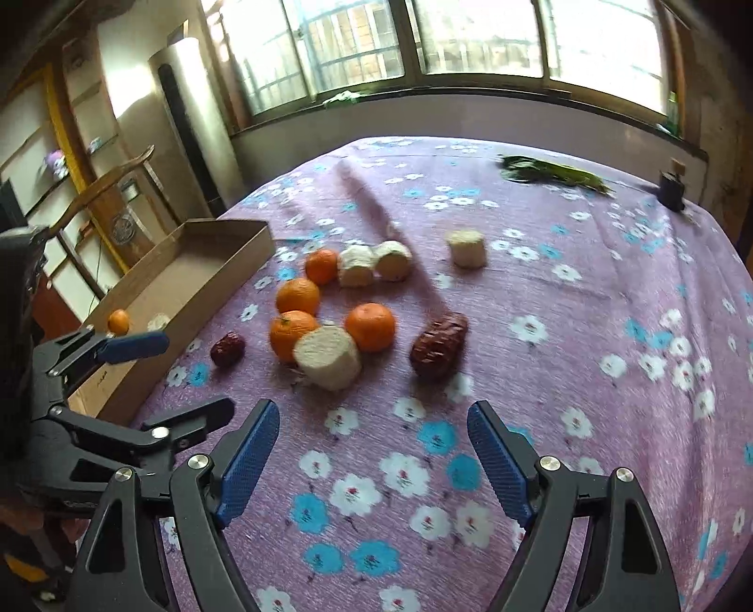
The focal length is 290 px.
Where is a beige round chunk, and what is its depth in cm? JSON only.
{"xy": [325, 353], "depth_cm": 16.3}
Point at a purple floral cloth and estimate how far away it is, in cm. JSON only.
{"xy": [610, 313], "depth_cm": 16.9}
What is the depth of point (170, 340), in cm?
21.9
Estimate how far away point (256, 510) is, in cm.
13.0
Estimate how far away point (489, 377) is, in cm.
16.2
